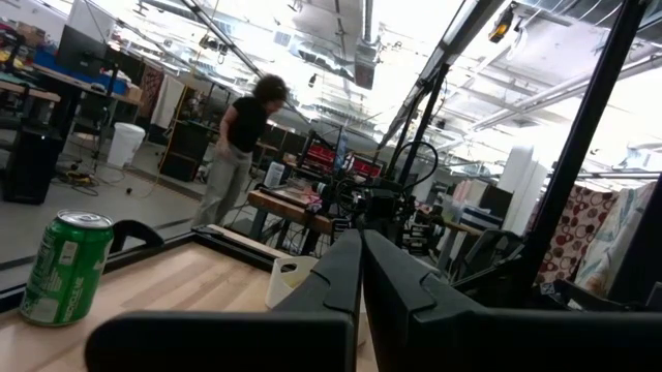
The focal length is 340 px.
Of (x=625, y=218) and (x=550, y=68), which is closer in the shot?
(x=625, y=218)

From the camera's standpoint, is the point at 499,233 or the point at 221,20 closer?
the point at 499,233

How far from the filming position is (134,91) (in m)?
4.954

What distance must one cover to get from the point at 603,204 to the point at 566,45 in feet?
5.213

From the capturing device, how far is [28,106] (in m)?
3.210

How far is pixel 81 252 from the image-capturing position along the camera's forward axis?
0.365m

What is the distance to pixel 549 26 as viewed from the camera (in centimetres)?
309.6

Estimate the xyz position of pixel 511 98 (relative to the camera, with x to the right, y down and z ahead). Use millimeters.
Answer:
(2418, -1224, 4513)

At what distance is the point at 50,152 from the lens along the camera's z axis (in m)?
2.742

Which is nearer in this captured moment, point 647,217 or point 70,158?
point 647,217

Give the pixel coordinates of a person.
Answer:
(240, 145)

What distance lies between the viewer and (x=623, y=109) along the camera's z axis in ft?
11.624

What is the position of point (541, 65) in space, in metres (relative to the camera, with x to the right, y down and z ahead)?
(2.344, -1.388, 3.734)

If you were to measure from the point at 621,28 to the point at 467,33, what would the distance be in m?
1.857

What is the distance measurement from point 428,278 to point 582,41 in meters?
4.117

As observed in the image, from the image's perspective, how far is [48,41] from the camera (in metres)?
3.730

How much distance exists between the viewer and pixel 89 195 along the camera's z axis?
3.434 m

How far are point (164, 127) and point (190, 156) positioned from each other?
60.9 cm
